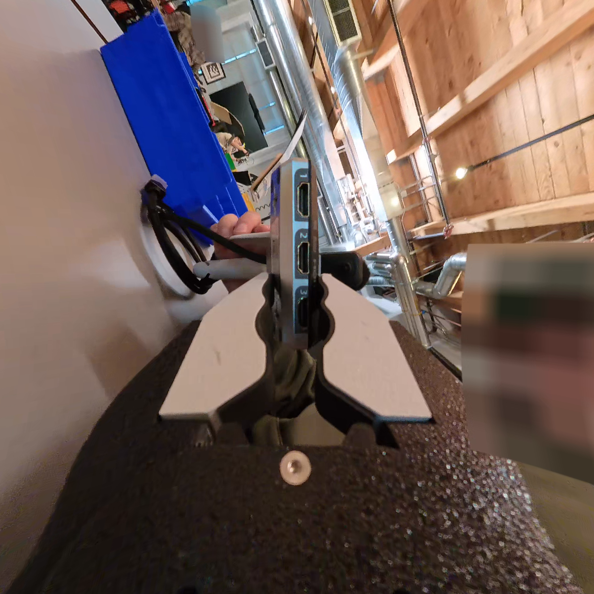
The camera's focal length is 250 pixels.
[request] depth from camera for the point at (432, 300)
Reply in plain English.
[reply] In this image, the depth of the point at (432, 300) is roughly 4.002 meters.
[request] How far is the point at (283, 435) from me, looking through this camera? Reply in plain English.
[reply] Looking through the camera, the point at (283, 435) is about 0.320 meters away.
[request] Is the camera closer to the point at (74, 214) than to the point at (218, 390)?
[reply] no
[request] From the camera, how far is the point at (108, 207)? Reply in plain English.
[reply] In this image, the depth of the point at (108, 207) is roughly 0.214 meters.
